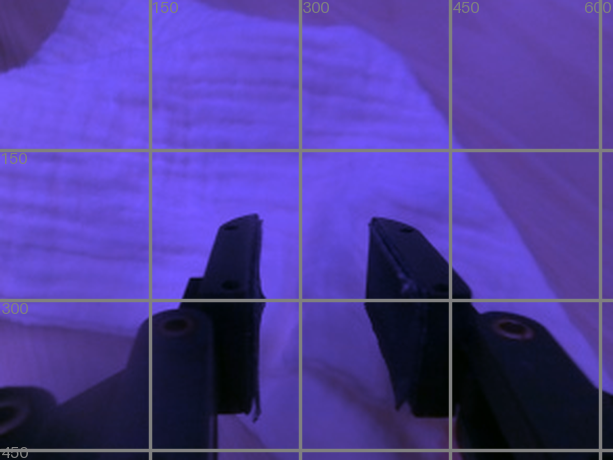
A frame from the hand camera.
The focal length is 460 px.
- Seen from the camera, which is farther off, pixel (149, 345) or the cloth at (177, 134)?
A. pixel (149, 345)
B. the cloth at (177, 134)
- B. the cloth at (177, 134)
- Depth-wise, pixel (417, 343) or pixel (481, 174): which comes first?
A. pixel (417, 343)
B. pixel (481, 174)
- A. pixel (417, 343)
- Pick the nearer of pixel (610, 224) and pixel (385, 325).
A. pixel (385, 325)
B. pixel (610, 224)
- A. pixel (385, 325)
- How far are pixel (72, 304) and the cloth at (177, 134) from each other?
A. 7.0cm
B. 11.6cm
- A. 7.0cm
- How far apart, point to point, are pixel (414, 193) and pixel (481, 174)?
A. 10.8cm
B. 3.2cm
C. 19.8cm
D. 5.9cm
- B. 3.2cm
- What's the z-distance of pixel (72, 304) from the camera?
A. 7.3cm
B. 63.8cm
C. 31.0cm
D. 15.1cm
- D. 15.1cm
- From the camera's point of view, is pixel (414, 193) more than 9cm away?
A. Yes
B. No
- A. Yes
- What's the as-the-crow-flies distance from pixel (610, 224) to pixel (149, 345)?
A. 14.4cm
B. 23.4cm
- A. 14.4cm
